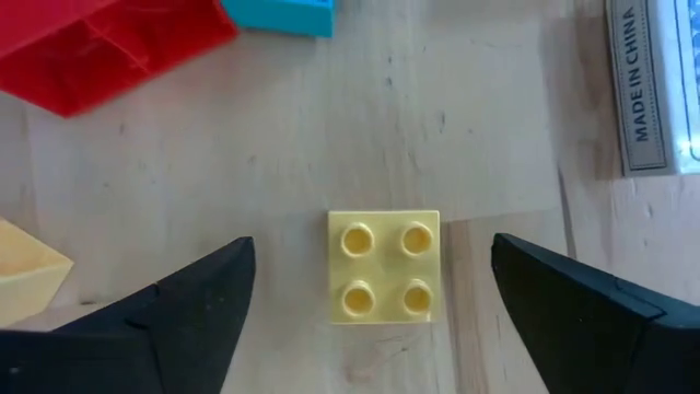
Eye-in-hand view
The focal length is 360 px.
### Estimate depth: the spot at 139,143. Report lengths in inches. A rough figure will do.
About 5 in.

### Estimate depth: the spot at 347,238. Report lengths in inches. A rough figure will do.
About 4 in.

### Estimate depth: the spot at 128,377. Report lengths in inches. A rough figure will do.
About 2 in.

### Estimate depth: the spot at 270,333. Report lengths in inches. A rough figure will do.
About 5 in.

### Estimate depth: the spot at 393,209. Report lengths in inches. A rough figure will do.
About 5 in.

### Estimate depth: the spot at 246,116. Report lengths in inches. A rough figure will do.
About 5 in.

